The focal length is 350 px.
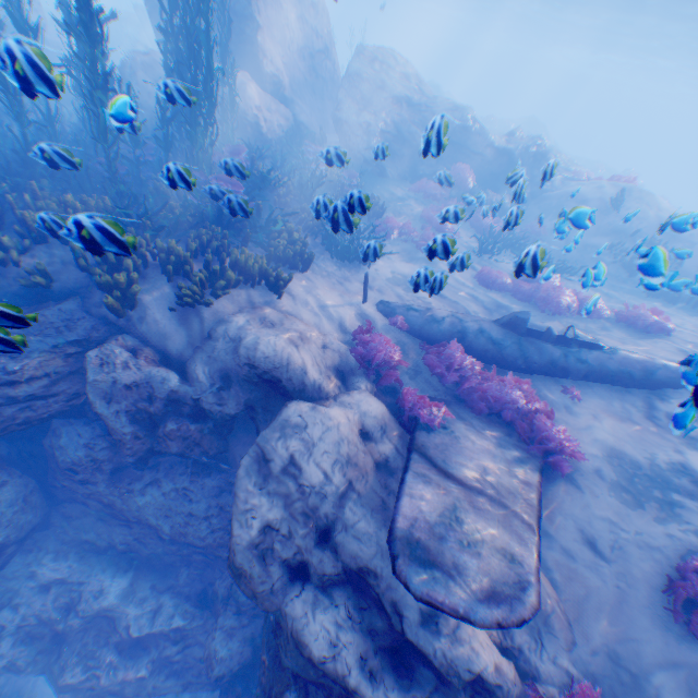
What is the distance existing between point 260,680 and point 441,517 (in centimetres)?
425

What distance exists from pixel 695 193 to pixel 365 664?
10419cm

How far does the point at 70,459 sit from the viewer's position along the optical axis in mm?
6949

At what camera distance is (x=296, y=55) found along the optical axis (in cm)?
1727

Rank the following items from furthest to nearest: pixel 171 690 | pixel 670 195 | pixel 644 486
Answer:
1. pixel 670 195
2. pixel 171 690
3. pixel 644 486

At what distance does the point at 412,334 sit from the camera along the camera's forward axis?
895 centimetres

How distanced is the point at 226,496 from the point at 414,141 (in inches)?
691

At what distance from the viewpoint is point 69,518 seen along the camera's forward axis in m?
8.23

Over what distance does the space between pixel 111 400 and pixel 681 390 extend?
11868 mm

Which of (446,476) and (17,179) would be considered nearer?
(446,476)

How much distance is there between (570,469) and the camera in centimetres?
648

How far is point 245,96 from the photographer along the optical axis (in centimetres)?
1380

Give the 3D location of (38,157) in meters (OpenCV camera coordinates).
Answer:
(-4.59, -2.83, 5.16)

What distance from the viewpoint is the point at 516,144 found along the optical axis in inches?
681

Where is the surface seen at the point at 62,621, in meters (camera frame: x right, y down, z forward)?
(-6.38, 6.06, 7.77)

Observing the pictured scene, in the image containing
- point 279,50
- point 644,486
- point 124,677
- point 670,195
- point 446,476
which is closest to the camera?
point 446,476

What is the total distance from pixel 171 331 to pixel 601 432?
8.88 meters

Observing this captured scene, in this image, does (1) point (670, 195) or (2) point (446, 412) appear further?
(1) point (670, 195)

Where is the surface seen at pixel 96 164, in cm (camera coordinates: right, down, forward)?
(-691, -506, 955)

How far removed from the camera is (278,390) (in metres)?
6.81

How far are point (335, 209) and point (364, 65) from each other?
16.7m

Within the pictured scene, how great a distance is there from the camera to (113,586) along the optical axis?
8125 millimetres

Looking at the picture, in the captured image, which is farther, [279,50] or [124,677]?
[279,50]
